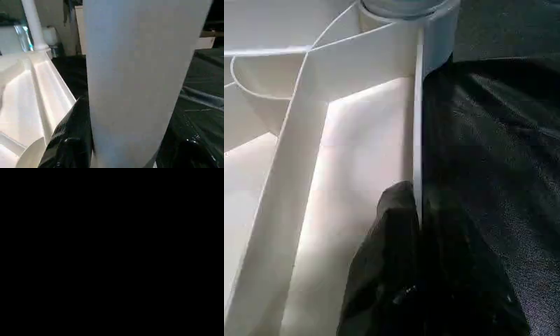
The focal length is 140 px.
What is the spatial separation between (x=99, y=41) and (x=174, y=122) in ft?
0.172

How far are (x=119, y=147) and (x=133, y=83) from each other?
35 mm

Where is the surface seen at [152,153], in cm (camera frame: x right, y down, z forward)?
(2.1, 3.6, 7.2)

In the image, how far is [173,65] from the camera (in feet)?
0.163

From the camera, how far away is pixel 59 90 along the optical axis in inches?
10.57

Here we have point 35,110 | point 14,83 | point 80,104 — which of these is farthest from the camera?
point 14,83

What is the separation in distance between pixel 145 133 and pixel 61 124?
3.9 centimetres

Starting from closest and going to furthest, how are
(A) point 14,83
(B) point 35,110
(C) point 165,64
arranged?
1. (C) point 165,64
2. (B) point 35,110
3. (A) point 14,83

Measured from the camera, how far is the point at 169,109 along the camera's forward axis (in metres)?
0.062

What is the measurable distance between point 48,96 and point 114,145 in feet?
0.722

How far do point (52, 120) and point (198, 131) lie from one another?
191 mm

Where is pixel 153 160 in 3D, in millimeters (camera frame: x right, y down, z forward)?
(23, 42, 76)

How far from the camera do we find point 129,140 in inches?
2.53

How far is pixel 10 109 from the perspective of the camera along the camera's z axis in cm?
23.2

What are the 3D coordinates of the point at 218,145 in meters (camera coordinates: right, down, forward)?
(0.146, 0.084, 0.188)

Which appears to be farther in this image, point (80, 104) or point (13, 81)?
point (13, 81)

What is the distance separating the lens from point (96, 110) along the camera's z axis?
0.208ft

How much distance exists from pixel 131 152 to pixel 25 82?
31.8 centimetres

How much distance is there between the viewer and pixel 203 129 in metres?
0.214

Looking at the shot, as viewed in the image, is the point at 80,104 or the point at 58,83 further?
the point at 58,83

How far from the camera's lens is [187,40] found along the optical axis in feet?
0.151

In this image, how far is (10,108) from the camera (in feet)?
0.773

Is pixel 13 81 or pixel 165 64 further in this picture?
pixel 13 81
